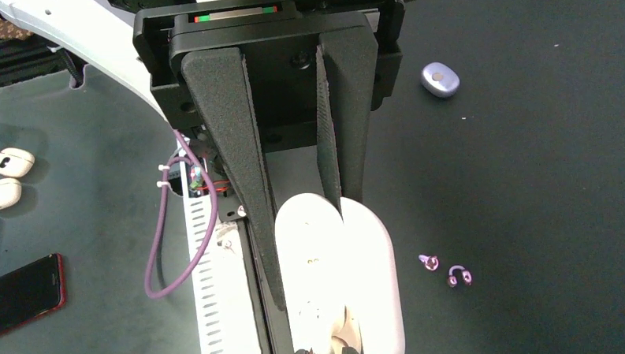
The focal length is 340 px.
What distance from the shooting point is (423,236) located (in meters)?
0.446

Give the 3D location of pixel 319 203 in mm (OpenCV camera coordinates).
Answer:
(2, 9, 118)

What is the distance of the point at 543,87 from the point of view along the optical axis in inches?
20.89

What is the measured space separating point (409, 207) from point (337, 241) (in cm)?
37.1

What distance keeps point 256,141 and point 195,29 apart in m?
0.043

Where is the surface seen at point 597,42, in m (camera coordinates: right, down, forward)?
(0.479, -0.226, 0.560)

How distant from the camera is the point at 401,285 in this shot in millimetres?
422

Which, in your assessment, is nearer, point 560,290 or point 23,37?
point 560,290

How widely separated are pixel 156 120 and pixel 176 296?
0.291m

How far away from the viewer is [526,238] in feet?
1.417

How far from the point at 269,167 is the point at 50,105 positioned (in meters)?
0.429

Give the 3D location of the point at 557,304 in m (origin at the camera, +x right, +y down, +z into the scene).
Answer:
(0.289, 0.151, 0.396)

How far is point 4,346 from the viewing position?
1.415 ft

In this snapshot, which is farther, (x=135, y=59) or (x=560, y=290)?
(x=560, y=290)

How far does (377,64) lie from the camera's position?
131 mm

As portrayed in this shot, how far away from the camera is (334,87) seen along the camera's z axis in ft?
0.386

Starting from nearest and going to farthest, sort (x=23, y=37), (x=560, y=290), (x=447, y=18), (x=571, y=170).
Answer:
(x=560, y=290)
(x=571, y=170)
(x=447, y=18)
(x=23, y=37)

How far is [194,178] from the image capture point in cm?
50.8

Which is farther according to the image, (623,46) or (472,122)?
(623,46)

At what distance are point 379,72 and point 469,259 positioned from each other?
1.213 feet

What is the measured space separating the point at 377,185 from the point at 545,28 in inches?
16.78

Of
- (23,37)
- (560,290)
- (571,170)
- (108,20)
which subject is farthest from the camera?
(23,37)

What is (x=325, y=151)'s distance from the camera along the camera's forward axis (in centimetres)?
12.6
